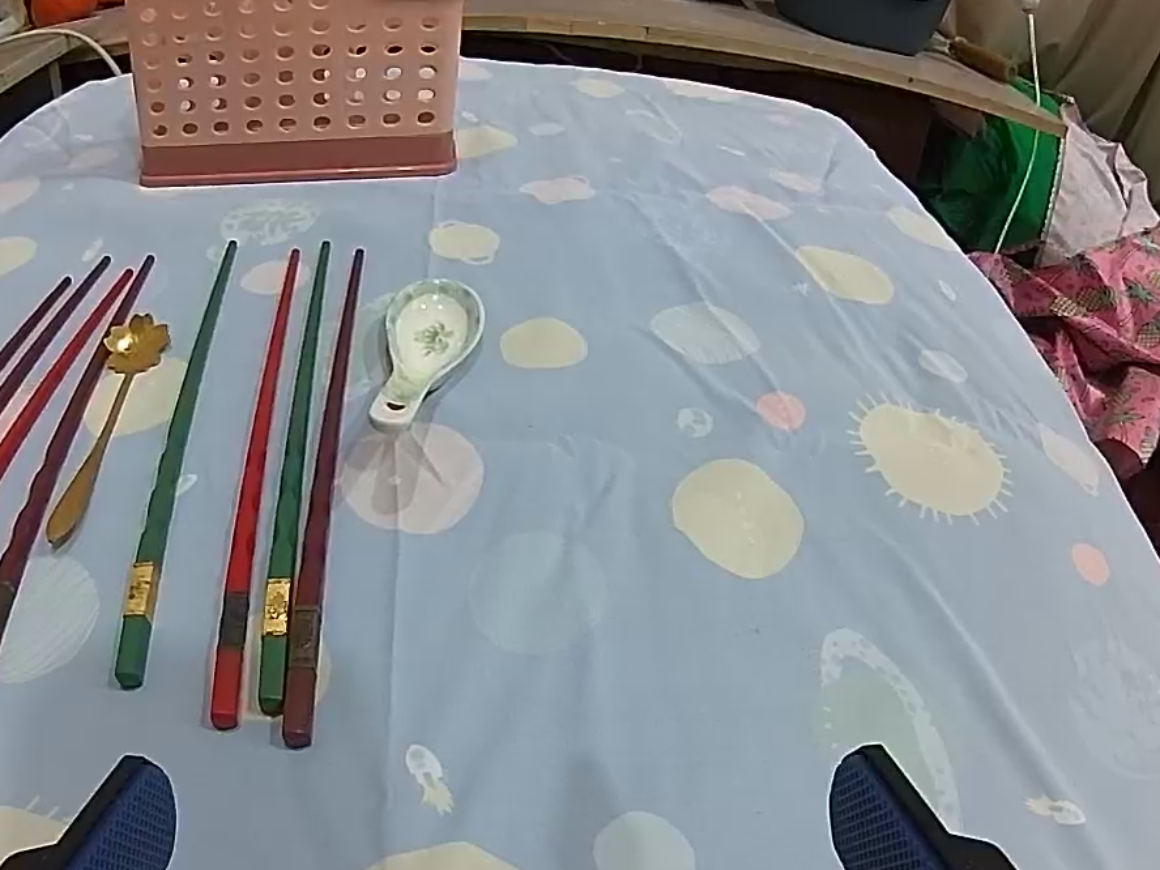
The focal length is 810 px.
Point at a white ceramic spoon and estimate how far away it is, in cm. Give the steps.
Location: (431, 346)
Opposite edges: (382, 350), (466, 362)
Apparent span = sqrt((466 - 382)^2 + (362 - 350)^2) = 85 px
Physical span ≈ 3.2 cm
Depth = focal length * physical span / apparent span = 810 * 3.2 / 85 = 30.5 cm
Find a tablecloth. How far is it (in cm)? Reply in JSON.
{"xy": [764, 575], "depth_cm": 23.7}
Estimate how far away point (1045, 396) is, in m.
0.322
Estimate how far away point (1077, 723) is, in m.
0.203
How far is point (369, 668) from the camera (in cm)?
21.0
